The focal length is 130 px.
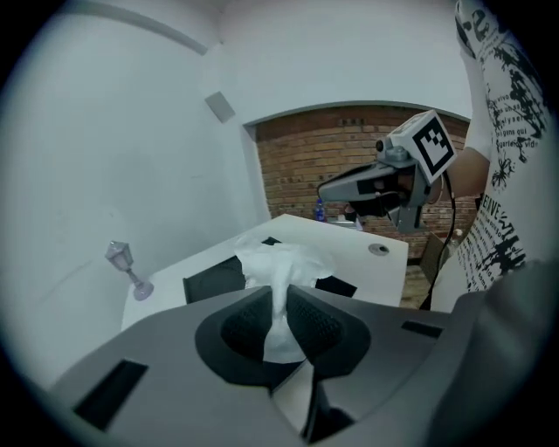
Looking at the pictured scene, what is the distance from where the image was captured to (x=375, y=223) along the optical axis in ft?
3.755

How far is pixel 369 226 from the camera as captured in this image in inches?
46.20

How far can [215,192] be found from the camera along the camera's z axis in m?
0.955

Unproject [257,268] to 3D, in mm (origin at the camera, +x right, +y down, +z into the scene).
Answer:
(-20, 42, 116)

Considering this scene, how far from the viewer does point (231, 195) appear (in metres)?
1.138

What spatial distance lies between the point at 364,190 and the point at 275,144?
4.051 feet

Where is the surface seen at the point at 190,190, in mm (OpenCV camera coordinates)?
(-573, -208, 750)

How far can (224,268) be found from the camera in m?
0.305

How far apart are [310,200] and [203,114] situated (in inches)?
47.33

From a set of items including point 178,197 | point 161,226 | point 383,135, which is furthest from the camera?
point 383,135

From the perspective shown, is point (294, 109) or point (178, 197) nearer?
point (178, 197)

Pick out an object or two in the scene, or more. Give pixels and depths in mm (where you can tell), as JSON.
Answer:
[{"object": "tissue", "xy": [282, 267]}, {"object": "box", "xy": [213, 278], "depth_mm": 277}]

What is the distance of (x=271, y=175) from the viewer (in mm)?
1300

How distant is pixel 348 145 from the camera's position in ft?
3.190

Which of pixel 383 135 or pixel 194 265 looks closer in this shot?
pixel 194 265

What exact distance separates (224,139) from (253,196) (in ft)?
1.944

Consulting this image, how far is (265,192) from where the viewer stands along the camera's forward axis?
4.600 feet

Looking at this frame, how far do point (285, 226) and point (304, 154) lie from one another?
808 millimetres
